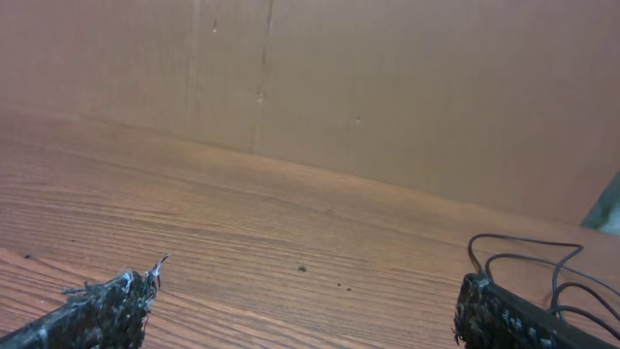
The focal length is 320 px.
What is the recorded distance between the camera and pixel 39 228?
0.354 m

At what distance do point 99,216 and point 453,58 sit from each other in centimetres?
58.7

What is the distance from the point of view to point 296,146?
0.635 meters

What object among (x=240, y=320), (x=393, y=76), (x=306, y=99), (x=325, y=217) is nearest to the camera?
(x=240, y=320)

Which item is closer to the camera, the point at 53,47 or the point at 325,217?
the point at 325,217

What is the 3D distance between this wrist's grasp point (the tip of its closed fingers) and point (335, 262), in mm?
305

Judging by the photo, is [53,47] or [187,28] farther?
[53,47]

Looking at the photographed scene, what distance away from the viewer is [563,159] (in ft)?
1.869

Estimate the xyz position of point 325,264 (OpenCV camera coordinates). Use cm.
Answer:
(2.1, 11.1, 38.3)

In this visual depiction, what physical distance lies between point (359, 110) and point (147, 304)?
0.543 metres

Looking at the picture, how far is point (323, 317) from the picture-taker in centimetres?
31.1

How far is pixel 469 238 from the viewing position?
0.492 metres

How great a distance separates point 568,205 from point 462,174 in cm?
20.9

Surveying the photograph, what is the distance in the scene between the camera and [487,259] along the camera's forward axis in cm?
44.6

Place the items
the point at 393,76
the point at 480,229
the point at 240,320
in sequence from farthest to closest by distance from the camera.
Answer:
the point at 393,76 → the point at 480,229 → the point at 240,320

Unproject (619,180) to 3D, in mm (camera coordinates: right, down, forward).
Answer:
(569, 14, 569)

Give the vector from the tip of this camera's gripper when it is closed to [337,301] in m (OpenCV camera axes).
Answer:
(0.032, 0.102, 0.237)

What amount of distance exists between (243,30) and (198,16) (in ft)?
0.290

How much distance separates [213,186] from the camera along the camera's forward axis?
0.502m

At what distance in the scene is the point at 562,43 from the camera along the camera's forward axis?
1.654ft

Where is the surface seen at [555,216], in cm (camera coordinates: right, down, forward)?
(48.7, 8.6, 61.1)

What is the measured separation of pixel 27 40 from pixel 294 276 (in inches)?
28.96

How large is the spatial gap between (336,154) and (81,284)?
17.85 inches

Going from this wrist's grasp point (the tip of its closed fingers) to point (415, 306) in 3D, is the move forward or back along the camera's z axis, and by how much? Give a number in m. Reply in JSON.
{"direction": "forward", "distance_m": 0.249}

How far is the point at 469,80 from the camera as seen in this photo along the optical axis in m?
0.545

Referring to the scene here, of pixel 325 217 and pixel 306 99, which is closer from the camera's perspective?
pixel 325 217

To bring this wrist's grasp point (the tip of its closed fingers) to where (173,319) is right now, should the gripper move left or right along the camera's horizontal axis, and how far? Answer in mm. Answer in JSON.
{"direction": "left", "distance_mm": 120}
